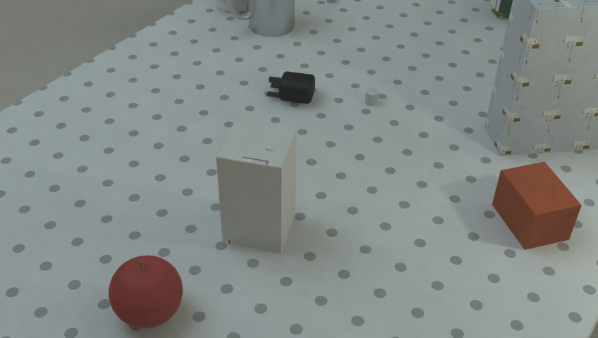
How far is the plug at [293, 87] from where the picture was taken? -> 101.3 cm
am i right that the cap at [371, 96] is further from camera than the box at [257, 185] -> Yes
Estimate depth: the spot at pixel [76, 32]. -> 293.0 cm
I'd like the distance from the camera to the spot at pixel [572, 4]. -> 82.3 cm
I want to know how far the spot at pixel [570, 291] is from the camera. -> 78.4 cm
